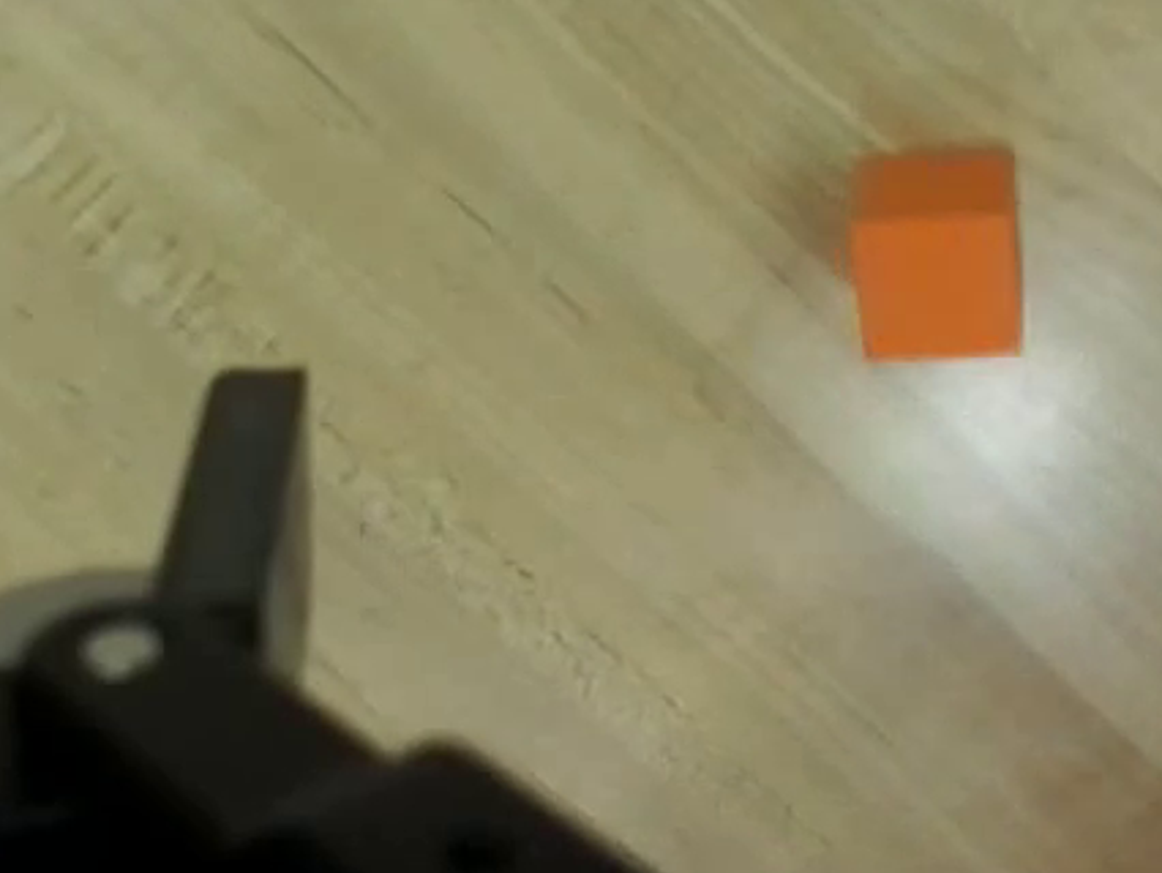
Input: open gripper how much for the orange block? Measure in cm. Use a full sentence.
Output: A grasp on the orange block requires a jaw opening of about 2.8 cm.
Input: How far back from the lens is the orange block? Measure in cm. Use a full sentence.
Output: From where the picture was taken, the orange block is about 31.9 cm away.
